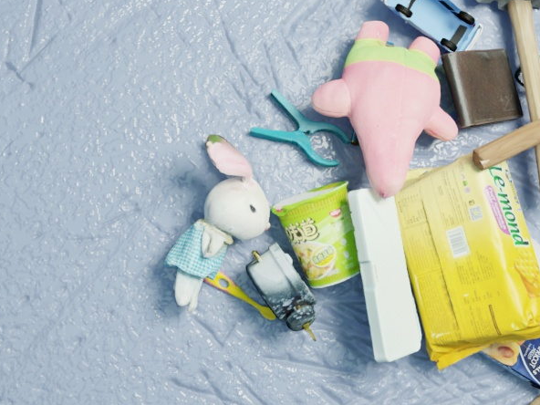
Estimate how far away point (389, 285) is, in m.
0.96
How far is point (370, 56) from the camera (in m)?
1.08
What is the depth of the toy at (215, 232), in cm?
97.2
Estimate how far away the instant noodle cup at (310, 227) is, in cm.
101.2
